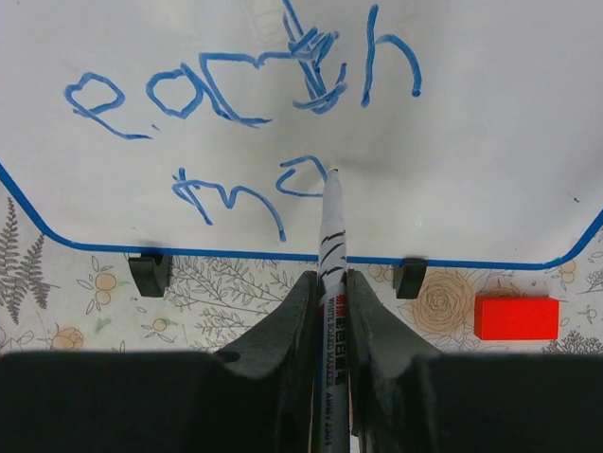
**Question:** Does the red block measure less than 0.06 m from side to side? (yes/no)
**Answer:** yes

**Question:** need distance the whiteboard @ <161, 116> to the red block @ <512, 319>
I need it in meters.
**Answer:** 0.228

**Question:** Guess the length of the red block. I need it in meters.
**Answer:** 0.054

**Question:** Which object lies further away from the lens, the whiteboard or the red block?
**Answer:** red block

